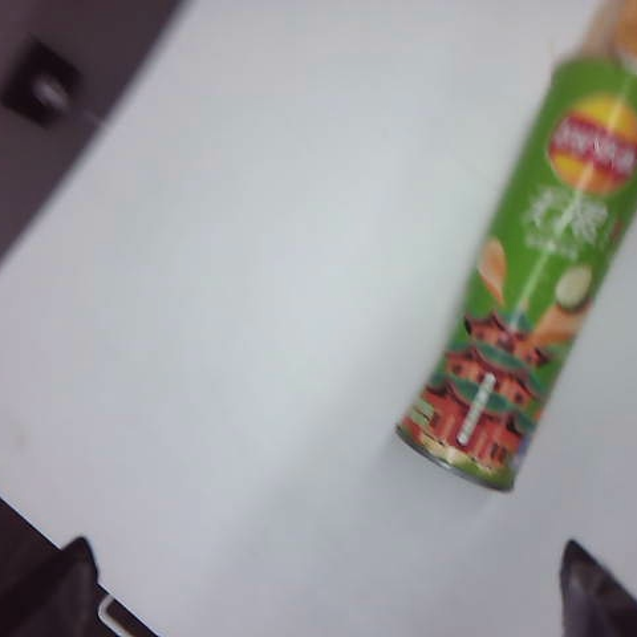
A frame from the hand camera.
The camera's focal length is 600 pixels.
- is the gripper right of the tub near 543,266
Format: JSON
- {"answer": false}
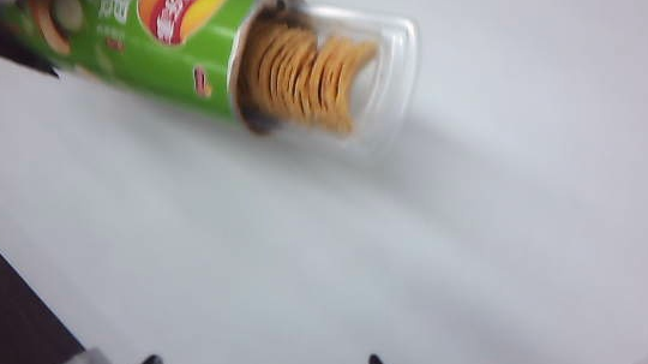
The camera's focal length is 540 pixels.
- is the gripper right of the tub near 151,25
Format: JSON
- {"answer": true}
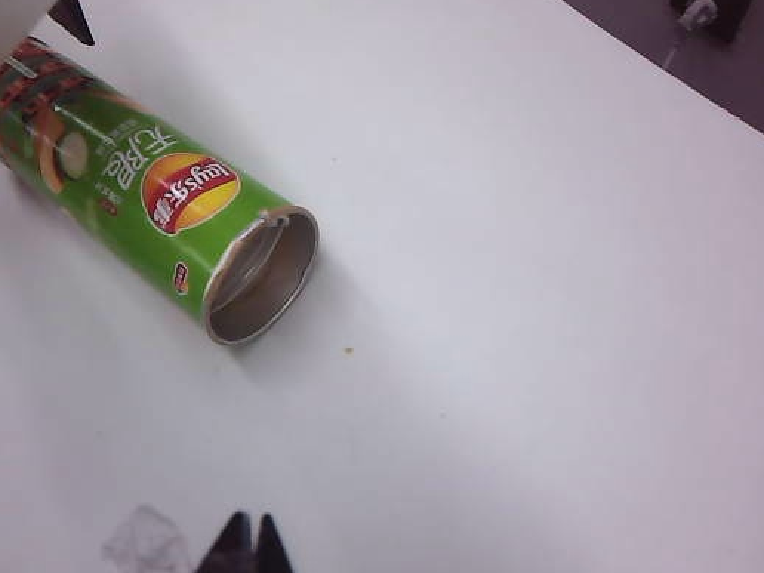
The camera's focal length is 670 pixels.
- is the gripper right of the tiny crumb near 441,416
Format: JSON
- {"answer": false}
